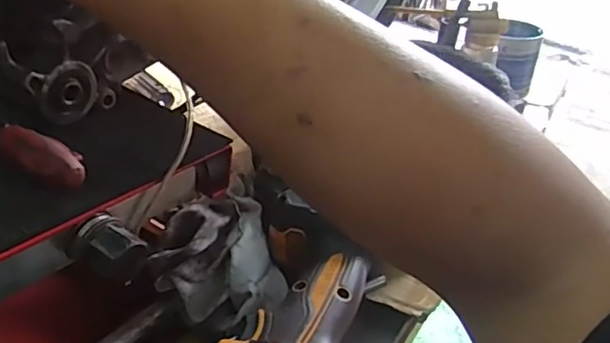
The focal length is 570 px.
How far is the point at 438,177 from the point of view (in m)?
0.226

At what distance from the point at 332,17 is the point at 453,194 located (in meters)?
0.087

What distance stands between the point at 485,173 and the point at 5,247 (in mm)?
222

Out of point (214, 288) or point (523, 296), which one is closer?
point (523, 296)

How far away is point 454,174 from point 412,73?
45mm

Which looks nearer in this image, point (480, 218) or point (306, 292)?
point (480, 218)

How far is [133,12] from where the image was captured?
228 mm

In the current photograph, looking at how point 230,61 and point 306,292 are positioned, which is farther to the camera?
point 306,292

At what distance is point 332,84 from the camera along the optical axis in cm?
22.8

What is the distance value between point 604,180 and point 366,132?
8.250 feet

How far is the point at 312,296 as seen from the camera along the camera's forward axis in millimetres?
379

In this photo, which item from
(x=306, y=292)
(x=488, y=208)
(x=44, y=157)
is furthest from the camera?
(x=306, y=292)

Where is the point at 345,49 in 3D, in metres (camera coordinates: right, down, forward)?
(0.017, -0.050, 0.231)

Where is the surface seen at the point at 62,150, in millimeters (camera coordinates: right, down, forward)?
(-130, -11, 304)

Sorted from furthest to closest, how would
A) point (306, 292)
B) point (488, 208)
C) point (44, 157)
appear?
point (306, 292), point (44, 157), point (488, 208)

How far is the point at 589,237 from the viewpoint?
0.230 meters

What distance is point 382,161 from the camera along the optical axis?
22.8 cm

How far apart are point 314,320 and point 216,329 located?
0.091 metres

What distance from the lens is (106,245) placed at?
0.957ft

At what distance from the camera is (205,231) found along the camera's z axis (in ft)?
1.354

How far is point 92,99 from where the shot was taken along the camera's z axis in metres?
0.375

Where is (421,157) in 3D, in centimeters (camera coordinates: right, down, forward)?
(4.6, -0.6, 22.6)

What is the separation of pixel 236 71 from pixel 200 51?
0.017m
